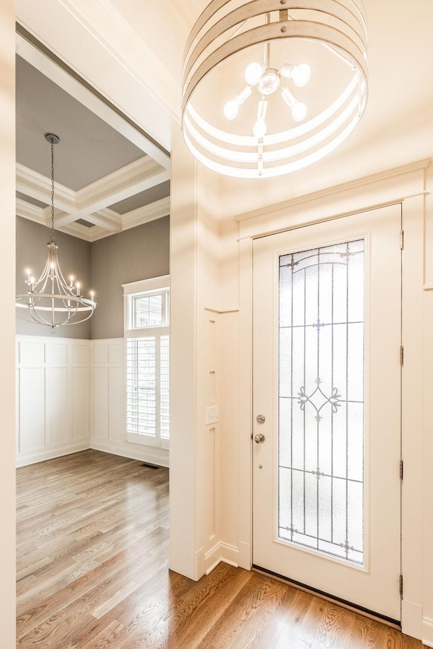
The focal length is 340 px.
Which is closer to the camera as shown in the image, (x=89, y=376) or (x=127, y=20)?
(x=127, y=20)

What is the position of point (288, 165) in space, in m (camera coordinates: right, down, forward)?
(0.30, -0.67, 1.40)

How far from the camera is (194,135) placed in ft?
4.32

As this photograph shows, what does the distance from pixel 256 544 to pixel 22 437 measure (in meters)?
3.74

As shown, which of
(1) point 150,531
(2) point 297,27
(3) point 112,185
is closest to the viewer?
(2) point 297,27

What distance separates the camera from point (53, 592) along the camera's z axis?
7.10 ft

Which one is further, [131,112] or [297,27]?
[131,112]

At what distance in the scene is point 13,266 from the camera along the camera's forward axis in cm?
124

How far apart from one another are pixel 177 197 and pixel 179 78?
0.73 m

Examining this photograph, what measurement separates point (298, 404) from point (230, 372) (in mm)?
547

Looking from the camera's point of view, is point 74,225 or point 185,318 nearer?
point 185,318

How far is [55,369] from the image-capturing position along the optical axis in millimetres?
5101

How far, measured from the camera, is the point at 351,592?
6.42 feet

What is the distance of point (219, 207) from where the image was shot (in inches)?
102

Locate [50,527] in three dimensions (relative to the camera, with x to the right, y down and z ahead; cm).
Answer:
(-147, 179, 300)

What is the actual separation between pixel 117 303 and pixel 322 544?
424 centimetres

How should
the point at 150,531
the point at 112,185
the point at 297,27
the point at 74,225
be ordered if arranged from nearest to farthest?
the point at 297,27 < the point at 150,531 < the point at 112,185 < the point at 74,225

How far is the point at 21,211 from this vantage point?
187 inches

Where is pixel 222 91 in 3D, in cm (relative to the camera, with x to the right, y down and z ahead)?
(5, -183, 262)

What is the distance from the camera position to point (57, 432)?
5.07 metres

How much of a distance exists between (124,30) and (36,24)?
44 cm

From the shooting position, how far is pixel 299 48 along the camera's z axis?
2.27 meters

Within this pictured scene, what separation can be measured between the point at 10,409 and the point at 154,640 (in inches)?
59.5
